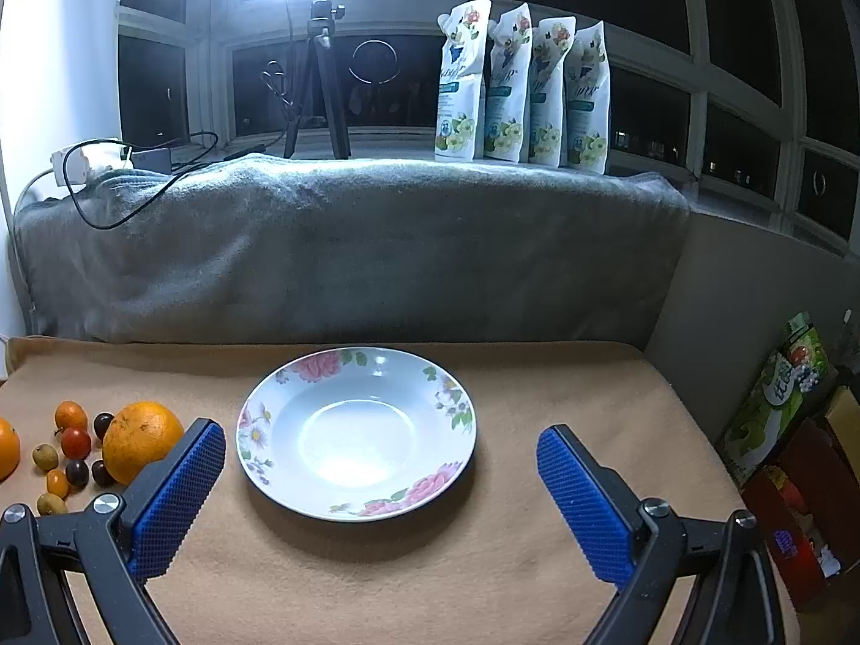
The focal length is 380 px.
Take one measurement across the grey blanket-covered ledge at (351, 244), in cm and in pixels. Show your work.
Physical size ≈ 17.1 cm
Endpoints: (350, 342), (352, 160)
Apparent size = sqrt((352 - 350)^2 + (342 - 160)^2) = 182 px
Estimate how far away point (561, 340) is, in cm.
37.2
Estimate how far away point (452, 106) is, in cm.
42.6
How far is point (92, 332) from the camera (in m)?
0.377
